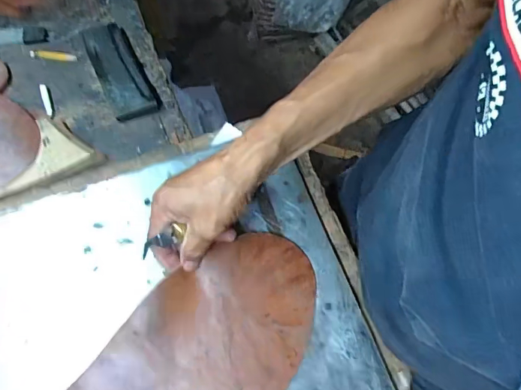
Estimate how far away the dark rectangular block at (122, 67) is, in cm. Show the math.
Edges: (97, 26), (142, 116)
Actual span: about 12.6 cm
Span in pixels = sqrt((142 - 97)^2 + (116 - 26)^2) = 101 px
Focal length: about 430 px
Distance from the camera = focal length * actual span / span in pixels = 430 * 12.6 / 101 = 53.6 cm
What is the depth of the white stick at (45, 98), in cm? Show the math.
Edges: (42, 84), (52, 117)
Actual span: about 4.3 cm
Span in pixels = sqrt((52 - 42)^2 + (117 - 84)^2) = 34 px
Distance from the camera = focal length * actual span / span in pixels = 430 * 4.3 / 34 = 54.4 cm
